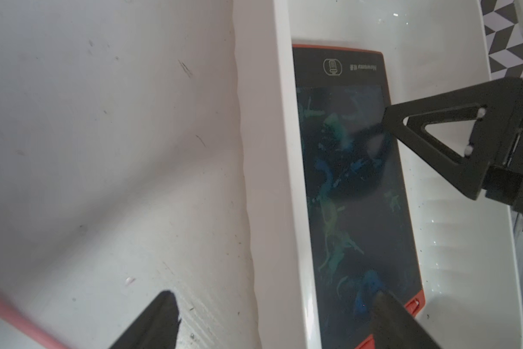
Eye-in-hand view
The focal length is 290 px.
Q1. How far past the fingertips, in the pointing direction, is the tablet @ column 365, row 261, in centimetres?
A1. 9.0 cm

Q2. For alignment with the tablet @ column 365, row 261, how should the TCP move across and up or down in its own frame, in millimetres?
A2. 78 mm right; 76 mm down

